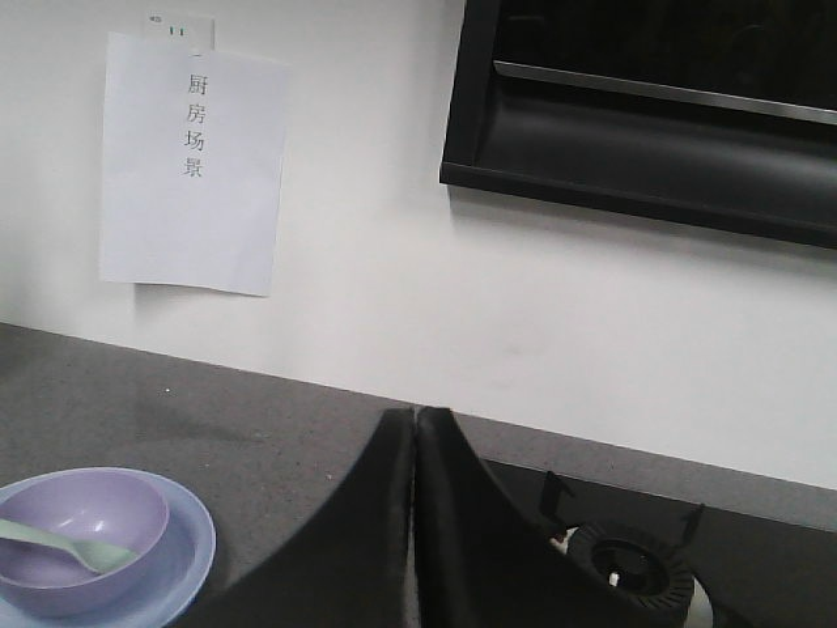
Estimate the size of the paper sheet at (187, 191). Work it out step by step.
Actual size ~ 28.1 cm
Endpoints: (179, 284), (199, 56)
Apparent size = sqrt((199 - 179)**2 + (284 - 56)**2) = 229 px
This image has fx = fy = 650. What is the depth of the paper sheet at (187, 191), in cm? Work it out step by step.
Distance from the camera = focal length * actual size / apparent size = 650 * 28.1 / 229 = 79.8 cm
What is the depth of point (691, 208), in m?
0.68
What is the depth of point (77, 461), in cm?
64.5
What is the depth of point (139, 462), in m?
0.66
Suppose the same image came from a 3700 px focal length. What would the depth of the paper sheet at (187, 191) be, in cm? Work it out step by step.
Distance from the camera = focal length * actual size / apparent size = 3700 * 28.1 / 229 = 454.0 cm
